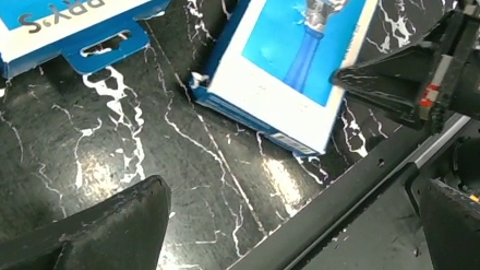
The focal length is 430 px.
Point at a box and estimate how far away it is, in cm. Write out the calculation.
Location: (297, 25)
Endpoints: (239, 3), (352, 62)
Apparent size = √((352 - 239)² + (62 - 3)²) = 127 px
Physical size ≈ 11.6 cm
Distance = focal length × physical size / apparent size = 430 × 11.6 / 127 = 39.3 cm
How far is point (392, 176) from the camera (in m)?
0.470
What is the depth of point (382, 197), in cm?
44.9
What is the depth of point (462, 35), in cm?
34.1
